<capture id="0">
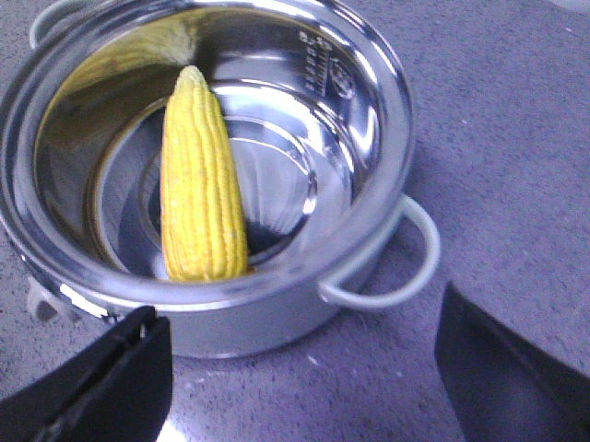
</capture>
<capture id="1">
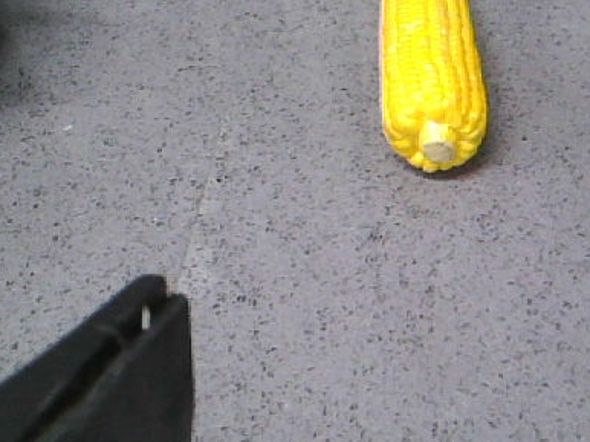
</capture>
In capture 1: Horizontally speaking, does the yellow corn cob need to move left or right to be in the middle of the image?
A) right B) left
B
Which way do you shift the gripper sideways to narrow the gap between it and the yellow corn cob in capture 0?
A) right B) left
B
